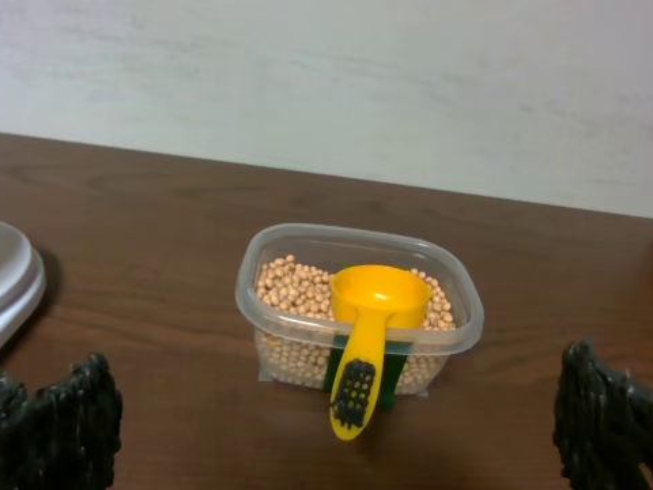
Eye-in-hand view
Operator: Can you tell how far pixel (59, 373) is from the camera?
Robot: 28.5 cm
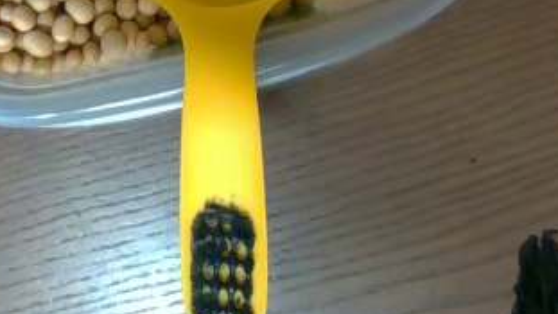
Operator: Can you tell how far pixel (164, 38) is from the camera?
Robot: 15.8 cm
